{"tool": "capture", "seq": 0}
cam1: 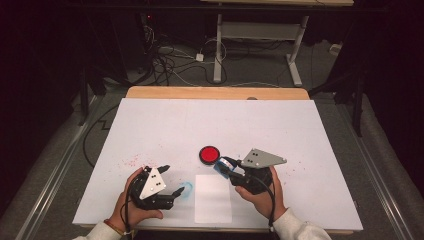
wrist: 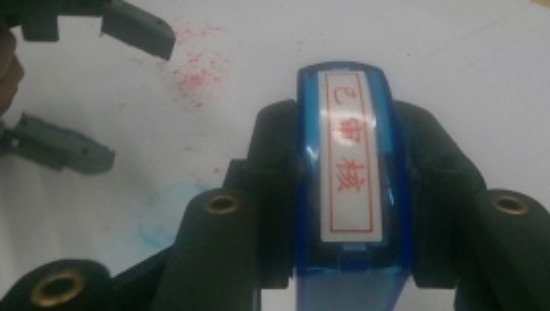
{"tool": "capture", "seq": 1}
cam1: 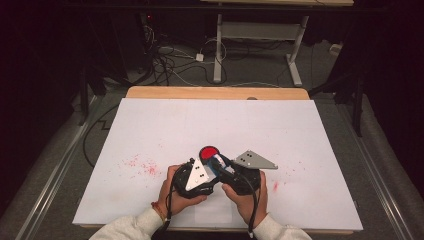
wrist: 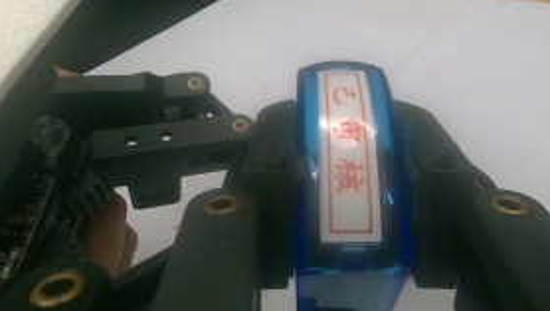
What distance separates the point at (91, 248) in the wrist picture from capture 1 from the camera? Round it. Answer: about 15 cm
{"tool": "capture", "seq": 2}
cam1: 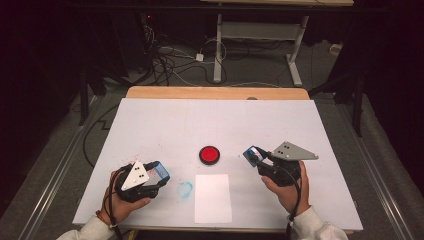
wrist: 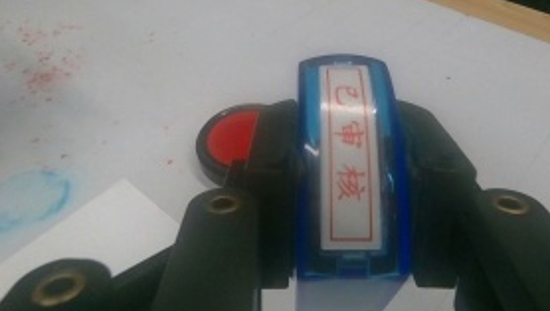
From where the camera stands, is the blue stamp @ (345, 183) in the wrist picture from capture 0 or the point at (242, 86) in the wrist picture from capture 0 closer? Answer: the blue stamp @ (345, 183) in the wrist picture from capture 0
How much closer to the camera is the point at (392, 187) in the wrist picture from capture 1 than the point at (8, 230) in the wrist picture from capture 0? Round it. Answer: 17 cm
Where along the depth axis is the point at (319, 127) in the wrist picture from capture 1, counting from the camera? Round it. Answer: about 9 cm
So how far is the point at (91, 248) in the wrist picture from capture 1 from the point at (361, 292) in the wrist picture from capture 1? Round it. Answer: about 10 cm
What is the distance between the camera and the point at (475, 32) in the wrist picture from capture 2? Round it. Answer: about 38 cm
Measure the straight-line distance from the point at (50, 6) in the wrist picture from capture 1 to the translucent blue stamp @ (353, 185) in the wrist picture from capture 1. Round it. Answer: about 7 cm
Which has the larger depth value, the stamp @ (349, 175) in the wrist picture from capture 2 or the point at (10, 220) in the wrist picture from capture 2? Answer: the point at (10, 220) in the wrist picture from capture 2
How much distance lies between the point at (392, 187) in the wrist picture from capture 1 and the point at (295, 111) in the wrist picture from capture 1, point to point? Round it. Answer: about 3 cm
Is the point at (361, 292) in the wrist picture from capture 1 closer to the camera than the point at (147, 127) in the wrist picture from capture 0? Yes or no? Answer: yes
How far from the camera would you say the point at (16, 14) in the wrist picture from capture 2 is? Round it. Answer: about 43 cm
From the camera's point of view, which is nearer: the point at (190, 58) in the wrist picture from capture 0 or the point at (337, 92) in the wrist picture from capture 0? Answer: the point at (337, 92) in the wrist picture from capture 0
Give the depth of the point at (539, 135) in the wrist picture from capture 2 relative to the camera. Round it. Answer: about 29 cm
